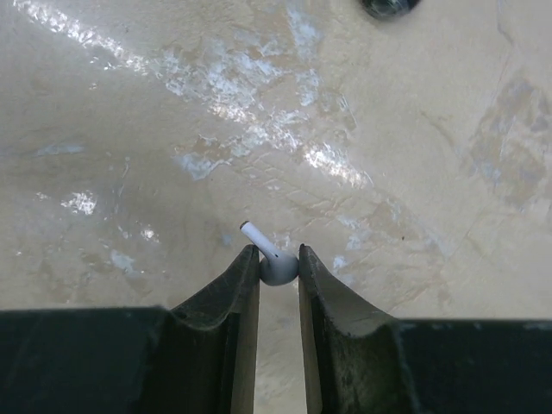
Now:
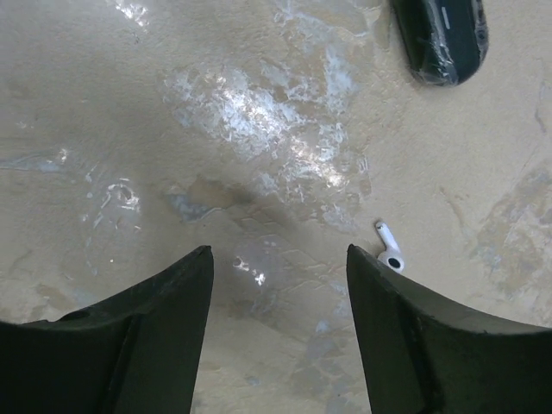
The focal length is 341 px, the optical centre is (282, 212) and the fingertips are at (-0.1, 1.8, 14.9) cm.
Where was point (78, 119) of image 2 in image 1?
[91, 104]
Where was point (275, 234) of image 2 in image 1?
[276, 178]
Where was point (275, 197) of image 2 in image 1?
[269, 145]
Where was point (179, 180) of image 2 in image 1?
[183, 143]
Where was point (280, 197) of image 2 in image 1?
[274, 144]
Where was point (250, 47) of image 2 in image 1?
[221, 18]
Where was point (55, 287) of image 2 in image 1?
[96, 254]
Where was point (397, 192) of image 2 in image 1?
[381, 123]
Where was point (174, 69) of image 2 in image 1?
[161, 48]
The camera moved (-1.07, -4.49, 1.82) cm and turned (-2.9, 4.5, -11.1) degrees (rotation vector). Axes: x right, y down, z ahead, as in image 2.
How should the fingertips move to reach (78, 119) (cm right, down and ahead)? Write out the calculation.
Match in image 1: (91, 104)
Lens distortion: small
Without the rotation = (91, 104) rotated by (2.9, -4.5, 11.1) degrees = (78, 39)
Parallax in y = 39 - 119 = -80 px
Pixels from centre = 39 - 212 = -173 px
Depth = (focal length * move down - pixels from centre * move ahead) / parallax = (341 * (-4.49) - (-173) * 1.82) / (-80) = (-1531.09 - (-314.86)) / (-80) = -1216.23 / (-80) = 15.2 cm
Right of the camera ~ -9.3 cm
Down from the camera ~ -4.2 cm
From the fingertips = (right, down, depth) - fingertips = (-9.3, -4.2, 15.2) - (-0.1, 1.8, 14.9) = (-9.2, -6.0, 0.3) cm
Would closing now pinch that exact spot? no
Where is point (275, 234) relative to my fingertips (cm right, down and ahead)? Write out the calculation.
Match in image 1: (276, 178)
Lens distortion: small
Without the rotation = (276, 178) rotated by (2.9, -4.5, 11.1) degrees = (258, 157)
Parallax in y = 157 - 234 = -77 px
Pixels from centre = 157 - 212 = -55 px
Depth = (focal length * move down - pixels from centre * move ahead) / parallax = (341 * (-4.49) - (-55) * 1.82) / (-77) = (-1531.09 - (-100.1)) / (-77) = -1430.99 / (-77) = 18.6 cm
Right of the camera = (x - centre x) * depth / focal length = (275 - 282) * 18.6 / 341 = -0.4 cm
Down from the camera = (y - centre y) * depth / focal length = (234 - 212) * 18.6 / 341 = 1.2 cm
From the fingertips = (right, down, depth) - fingertips = (-0.4, 1.2, 18.6) - (-0.1, 1.8, 14.9) = (-0.3, -0.6, 3.7) cm
Would closing now pinch that exact spot? no
